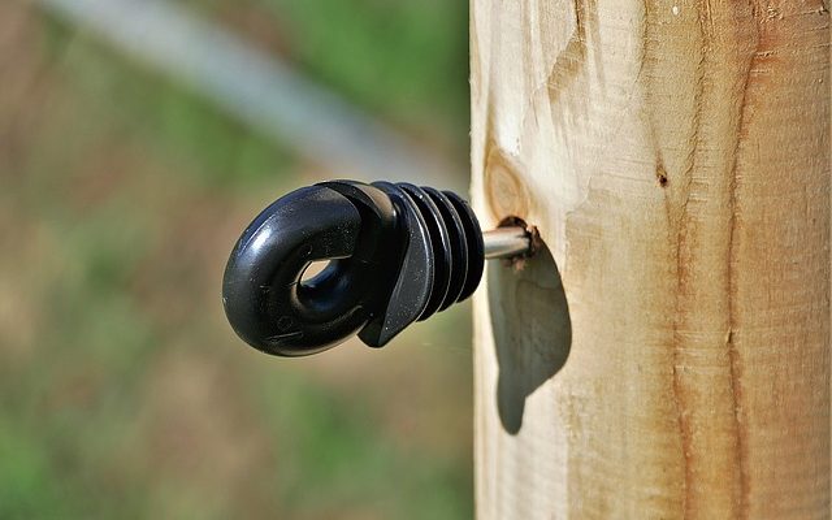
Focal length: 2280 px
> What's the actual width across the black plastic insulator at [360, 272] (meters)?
roughly 0.033 m
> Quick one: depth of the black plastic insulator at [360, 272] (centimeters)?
roughly 45.7 cm
